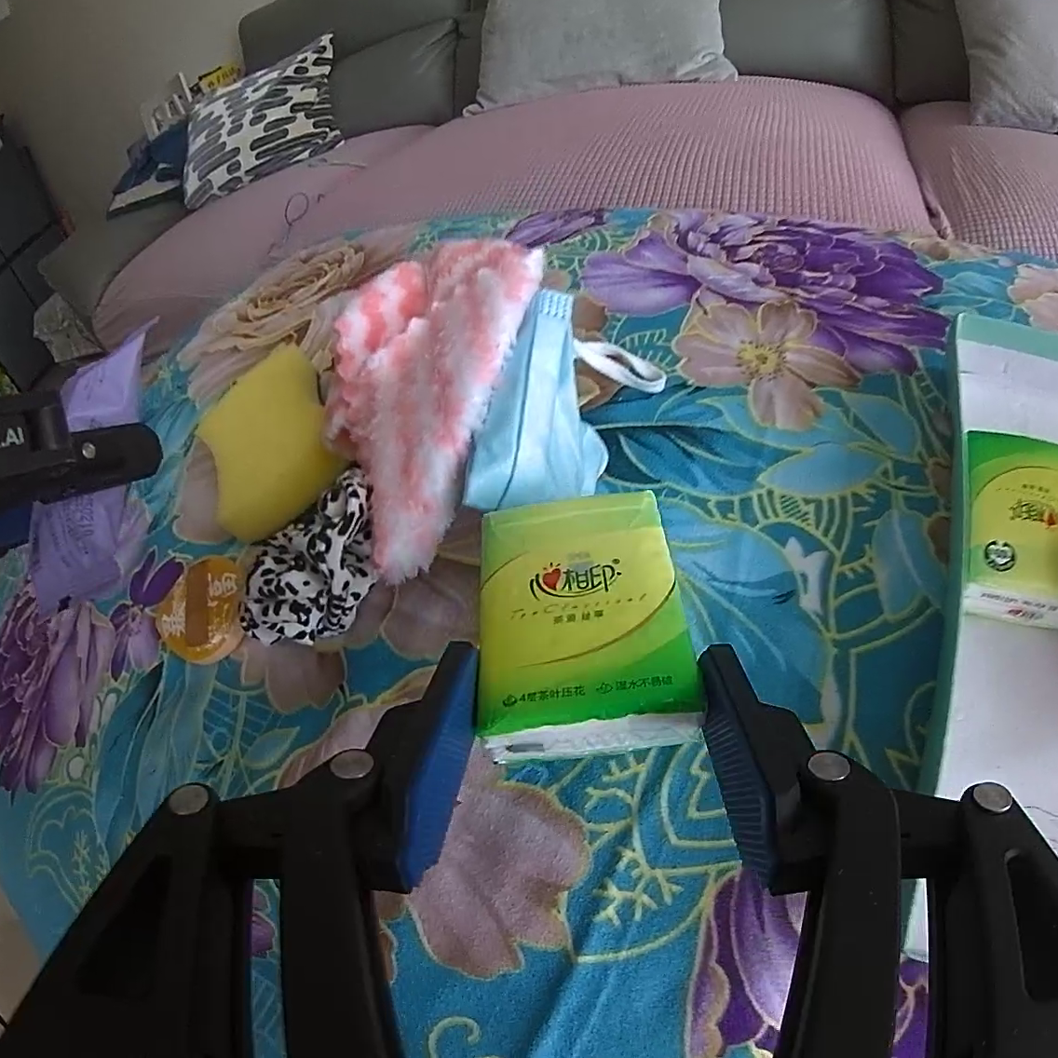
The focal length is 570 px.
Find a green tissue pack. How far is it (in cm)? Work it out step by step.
Location: (588, 603)
Edges: (478, 624), (681, 599)
Apparent size = sqrt((681 - 478)^2 + (624 - 599)^2) = 205 px
Actual size: about 4.4 cm
Depth = focal length * actual size / apparent size = 570 * 4.4 / 205 = 12.2 cm
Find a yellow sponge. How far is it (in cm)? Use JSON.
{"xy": [266, 445], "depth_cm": 23.5}
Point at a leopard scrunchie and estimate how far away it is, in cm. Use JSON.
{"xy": [313, 557], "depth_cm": 15.5}
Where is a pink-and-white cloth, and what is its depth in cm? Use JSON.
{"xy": [425, 408], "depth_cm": 17.5}
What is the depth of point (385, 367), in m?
0.20
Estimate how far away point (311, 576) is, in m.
0.16
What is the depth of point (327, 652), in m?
0.20
